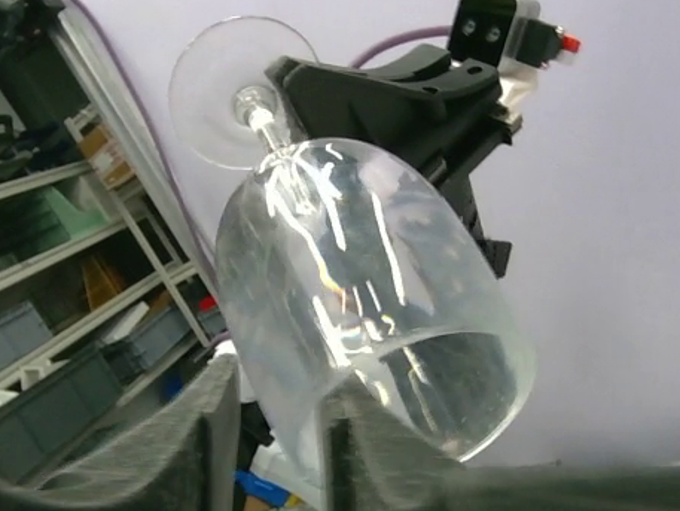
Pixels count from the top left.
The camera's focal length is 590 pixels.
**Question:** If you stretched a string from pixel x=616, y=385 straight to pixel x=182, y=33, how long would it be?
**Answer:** 691 mm

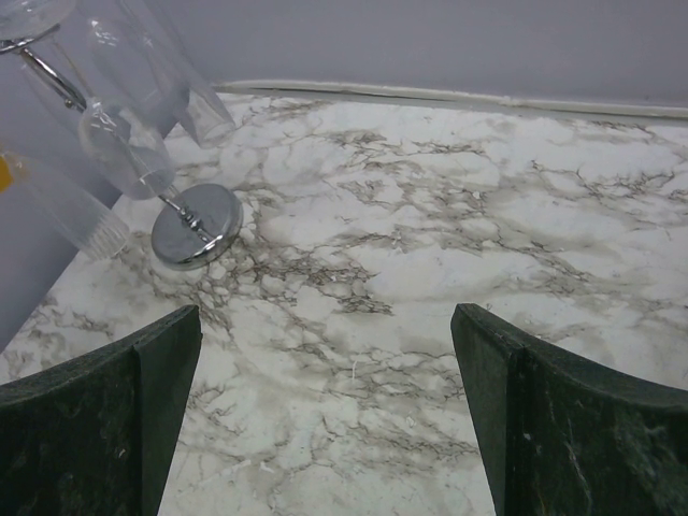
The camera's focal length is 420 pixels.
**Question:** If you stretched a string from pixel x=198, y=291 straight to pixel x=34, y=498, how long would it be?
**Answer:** 529 mm

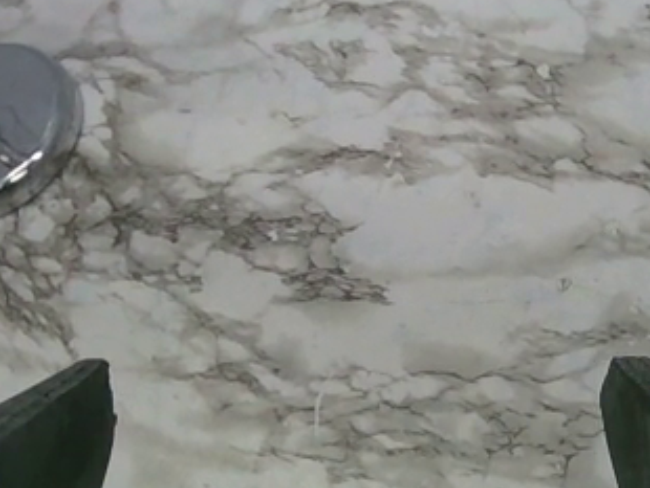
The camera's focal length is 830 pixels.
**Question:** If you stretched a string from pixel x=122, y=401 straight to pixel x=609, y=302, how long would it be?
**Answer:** 294 mm

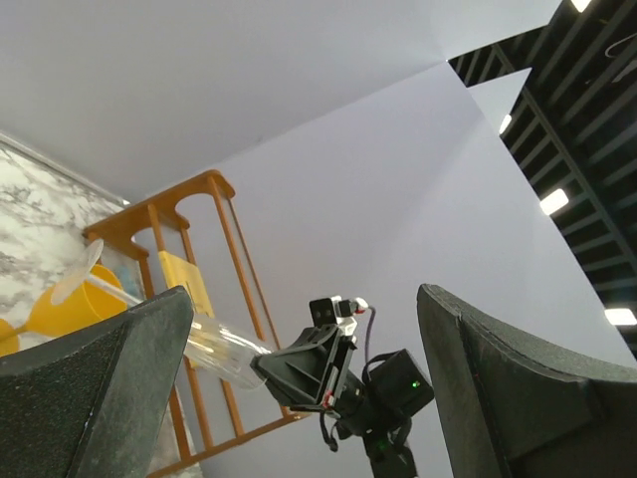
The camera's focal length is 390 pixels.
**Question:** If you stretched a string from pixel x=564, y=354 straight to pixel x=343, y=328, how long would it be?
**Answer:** 431 mm

